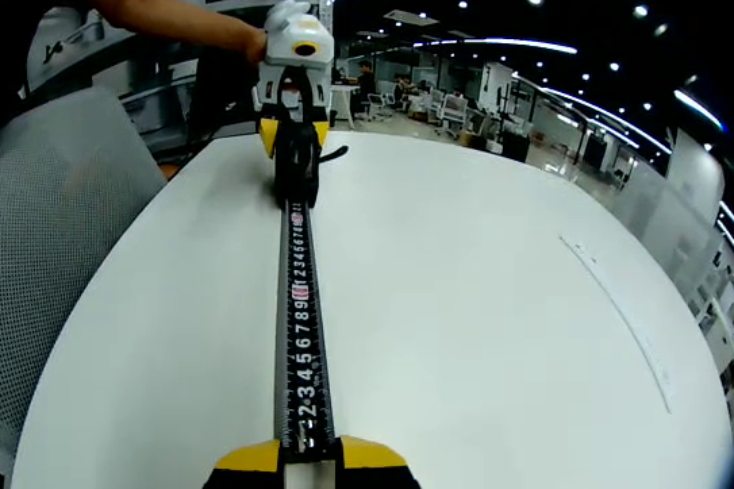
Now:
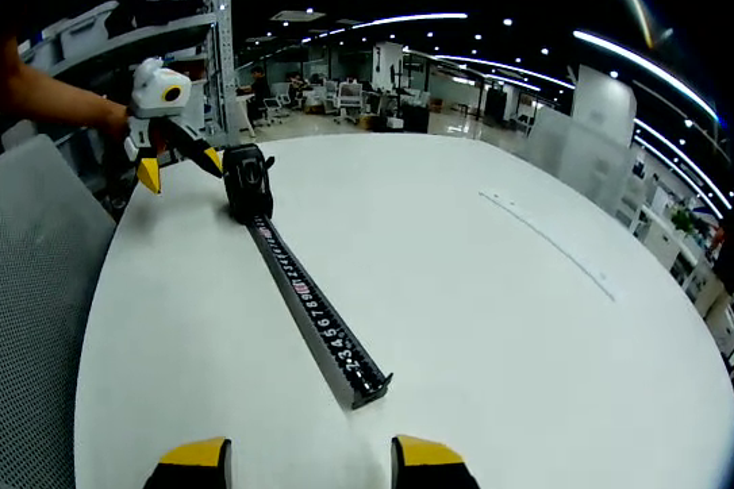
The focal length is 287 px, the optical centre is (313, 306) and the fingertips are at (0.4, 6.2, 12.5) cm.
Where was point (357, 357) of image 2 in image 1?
[316, 382]
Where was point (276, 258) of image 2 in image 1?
[290, 251]
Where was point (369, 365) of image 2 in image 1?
[323, 392]
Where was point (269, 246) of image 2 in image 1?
[291, 235]
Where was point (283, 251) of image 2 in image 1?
[305, 244]
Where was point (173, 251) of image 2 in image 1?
[204, 221]
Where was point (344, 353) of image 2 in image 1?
[304, 375]
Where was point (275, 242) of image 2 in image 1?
[302, 232]
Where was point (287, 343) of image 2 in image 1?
[263, 350]
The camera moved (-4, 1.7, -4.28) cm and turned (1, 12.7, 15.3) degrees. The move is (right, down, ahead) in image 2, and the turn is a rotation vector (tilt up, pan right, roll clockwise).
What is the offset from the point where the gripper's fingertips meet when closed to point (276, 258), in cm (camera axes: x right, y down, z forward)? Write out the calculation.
In image 1: (290, 251)
Lens distortion: small
With the camera's turn undone = (290, 251) rotated by (-1, -12.7, -15.3) degrees = (211, 271)
Disparity in x = 211 - 276 = -65 px
Pixels from centre = 211 - 313 = -102 px
Depth = (focal length · move right - pixels from centre · move ahead) / disparity = (287 · (-4) - (-102) · (-4.28)) / (-65) = (-1148 - 436.56) / (-65) = -1584.56 / (-65) = 24.4 cm
Right of the camera = (x - centre x) · depth / focal length = (276 - 313) · 24.4 / 287 = -3.1 cm
Down from the camera = (y - centre y) · depth / focal length = (258 - 306) · 24.4 / 287 = -4.1 cm
From the fingertips = (right, down, depth) - fingertips = (-3.1, -4.1, 24.4) - (0.4, 6.2, 12.5) = (-3.5, -10.3, 11.9) cm
Between the fingers? no
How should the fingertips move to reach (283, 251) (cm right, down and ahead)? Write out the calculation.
In image 1: (305, 244)
Lens distortion: small
With the camera's turn undone = (305, 244) rotated by (-1, -12.7, -15.3) degrees = (225, 260)
Disparity in x = 225 - 283 = -58 px
Pixels from centre = 225 - 313 = -88 px
Depth = (focal length · move right - pixels from centre · move ahead) / disparity = (287 · (-4) - (-88) · (-4.28)) / (-58) = (-1148 - 376.64) / (-58) = -1524.64 / (-58) = 26.3 cm
Right of the camera = (x - centre x) · depth / focal length = (283 - 313) · 26.3 / 287 = -2.7 cm
Down from the camera = (y - centre y) · depth / focal length = (251 - 306) · 26.3 / 287 = -5.0 cm
From the fingertips = (right, down, depth) - fingertips = (-2.7, -5.0, 26.3) - (0.4, 6.2, 12.5) = (-3.1, -11.2, 13.8) cm
Between the fingers? no
